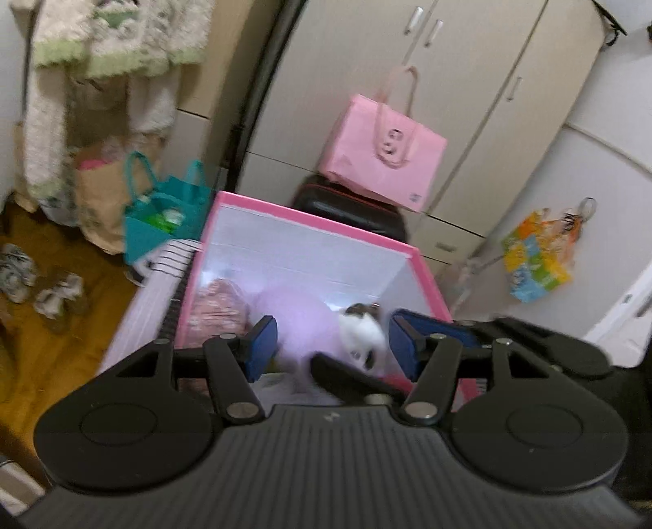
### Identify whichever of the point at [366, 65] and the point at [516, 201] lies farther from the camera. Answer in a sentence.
That would be the point at [516, 201].

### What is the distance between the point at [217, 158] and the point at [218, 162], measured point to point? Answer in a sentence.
I get 21 mm.

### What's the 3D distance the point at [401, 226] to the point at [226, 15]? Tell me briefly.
About 893 mm.

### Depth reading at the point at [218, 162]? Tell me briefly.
1152 mm.

